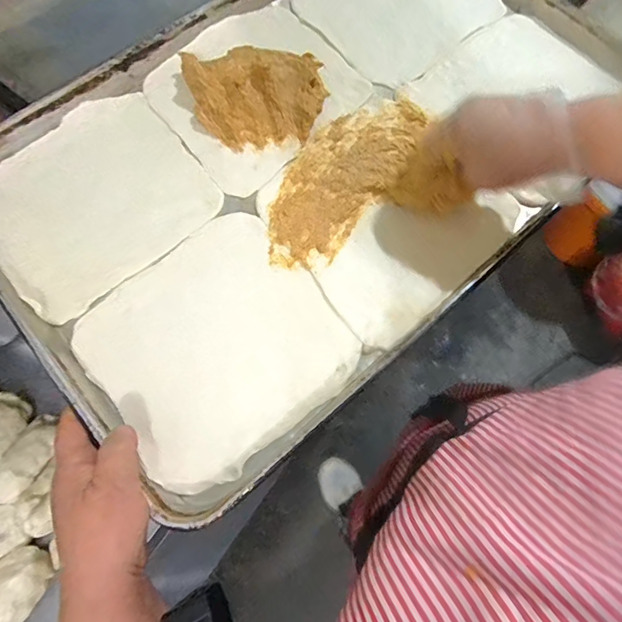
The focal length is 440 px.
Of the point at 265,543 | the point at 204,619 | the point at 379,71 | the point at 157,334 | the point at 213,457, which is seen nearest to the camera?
the point at 204,619

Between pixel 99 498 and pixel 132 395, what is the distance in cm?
8.7

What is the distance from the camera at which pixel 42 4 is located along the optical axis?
0.576m

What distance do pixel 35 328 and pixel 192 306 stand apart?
120mm

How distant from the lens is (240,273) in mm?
398

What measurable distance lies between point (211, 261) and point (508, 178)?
0.849 ft

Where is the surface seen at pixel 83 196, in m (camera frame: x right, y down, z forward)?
(-0.206, -0.107, 0.438)

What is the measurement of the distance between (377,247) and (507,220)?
124mm

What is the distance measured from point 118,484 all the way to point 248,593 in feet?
3.581

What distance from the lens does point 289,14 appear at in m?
0.488

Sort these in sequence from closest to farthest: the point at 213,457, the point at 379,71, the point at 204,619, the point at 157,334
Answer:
the point at 204,619 → the point at 213,457 → the point at 157,334 → the point at 379,71

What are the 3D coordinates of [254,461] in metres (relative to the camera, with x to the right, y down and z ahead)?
(-0.040, 0.115, 0.347)

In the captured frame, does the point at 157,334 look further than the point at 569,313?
No

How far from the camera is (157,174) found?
43.9 cm

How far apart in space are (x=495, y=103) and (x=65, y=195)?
0.386 metres

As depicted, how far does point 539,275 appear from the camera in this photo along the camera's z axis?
1.366 metres

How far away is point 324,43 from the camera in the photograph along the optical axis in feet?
1.536

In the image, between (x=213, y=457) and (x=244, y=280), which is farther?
(x=244, y=280)

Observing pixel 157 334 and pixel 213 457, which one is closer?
pixel 213 457

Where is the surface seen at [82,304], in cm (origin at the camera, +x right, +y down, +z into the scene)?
(-18.8, -0.5, 39.8)

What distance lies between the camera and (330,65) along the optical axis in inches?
17.87

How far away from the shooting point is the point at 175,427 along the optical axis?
1.189 feet

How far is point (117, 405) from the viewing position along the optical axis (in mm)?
371
